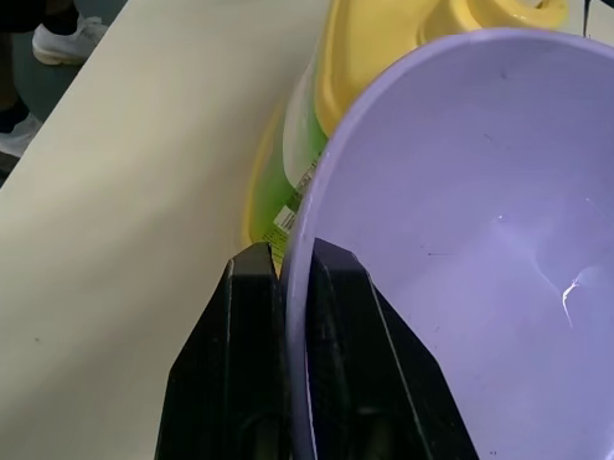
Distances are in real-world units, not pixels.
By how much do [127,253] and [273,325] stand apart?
0.701ft

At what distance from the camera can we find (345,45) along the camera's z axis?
0.16 meters

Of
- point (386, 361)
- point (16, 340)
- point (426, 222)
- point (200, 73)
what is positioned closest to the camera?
point (386, 361)

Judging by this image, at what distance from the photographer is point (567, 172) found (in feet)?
0.46

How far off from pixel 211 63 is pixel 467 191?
0.24 meters

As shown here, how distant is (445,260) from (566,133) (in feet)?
0.15

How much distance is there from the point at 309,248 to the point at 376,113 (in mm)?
34

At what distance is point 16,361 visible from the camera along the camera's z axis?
224mm

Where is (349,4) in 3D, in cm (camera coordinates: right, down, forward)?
(1.5, -8.1, 17.3)

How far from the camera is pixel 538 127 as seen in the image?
0.433ft

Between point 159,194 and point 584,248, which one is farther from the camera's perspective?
point 159,194

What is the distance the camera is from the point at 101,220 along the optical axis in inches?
10.35

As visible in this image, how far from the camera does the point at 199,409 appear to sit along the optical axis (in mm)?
61

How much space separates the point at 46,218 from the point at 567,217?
239 mm

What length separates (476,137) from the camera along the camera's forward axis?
13.2cm

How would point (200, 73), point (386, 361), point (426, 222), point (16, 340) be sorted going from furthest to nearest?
point (200, 73) → point (16, 340) → point (426, 222) → point (386, 361)

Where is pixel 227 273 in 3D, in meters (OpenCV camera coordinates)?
(-0.013, 0.007, 0.076)

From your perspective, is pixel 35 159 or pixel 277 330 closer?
pixel 277 330

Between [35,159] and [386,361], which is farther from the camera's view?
[35,159]

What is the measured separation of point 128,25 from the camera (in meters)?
0.32

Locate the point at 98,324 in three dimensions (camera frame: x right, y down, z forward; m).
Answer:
(-0.106, 0.048, 0.243)

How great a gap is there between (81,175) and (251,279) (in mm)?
231

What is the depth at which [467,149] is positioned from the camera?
0.13m
